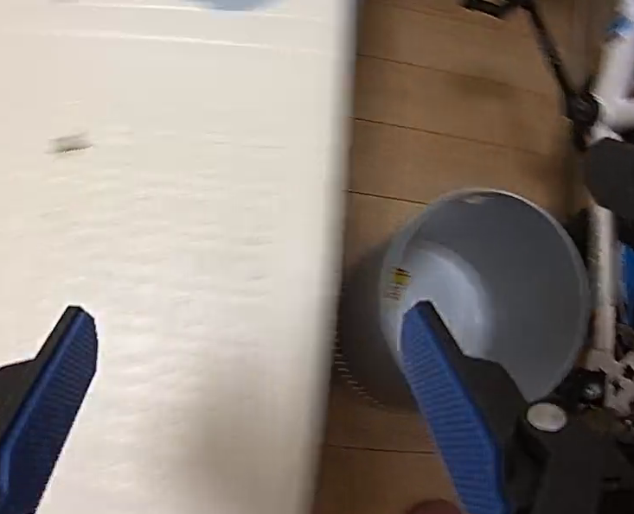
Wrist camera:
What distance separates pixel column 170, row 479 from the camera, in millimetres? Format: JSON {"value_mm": 218}
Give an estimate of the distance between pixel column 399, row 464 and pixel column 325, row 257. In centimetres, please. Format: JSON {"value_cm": 55.7}
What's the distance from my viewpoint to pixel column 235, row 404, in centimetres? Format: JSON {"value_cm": 22.9}
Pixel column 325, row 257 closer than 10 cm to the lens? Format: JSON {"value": false}
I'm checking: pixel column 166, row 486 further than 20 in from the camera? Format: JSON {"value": false}
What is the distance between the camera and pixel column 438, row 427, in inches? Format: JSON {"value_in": 4.0}
